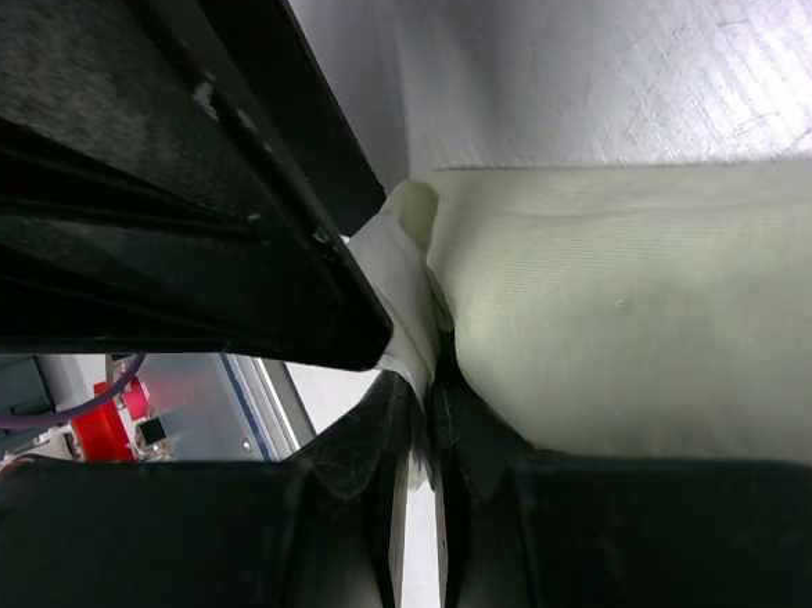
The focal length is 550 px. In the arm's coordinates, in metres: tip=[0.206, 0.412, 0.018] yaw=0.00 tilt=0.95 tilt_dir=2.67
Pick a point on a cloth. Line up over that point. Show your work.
Cloth: pixel (640, 310)
Spot straight below the gripper: (438, 349)
Error right in the image ≈ 0.057 m
Error up in the image ≈ 0.039 m
Image right, in the arm's axes = (cos(yaw), sin(yaw)) = (cos(0.00), sin(0.00)) = (1.000, 0.000)
Image up, in the arm's axes = (-sin(yaw), cos(yaw)) = (0.000, 1.000)
Move = error right × image right + error up × image up = 0.057 × (1.000, 0.000) + 0.039 × (0.000, 1.000) = (0.057, 0.039) m
Target = tip + move = (0.206, 0.412) + (0.057, 0.039) = (0.263, 0.451) m
Distance to move = √(0.057² + 0.039²) = 0.069 m
Lined up already (within 0.02 m)? 0.069 ≥ 0.02, so no
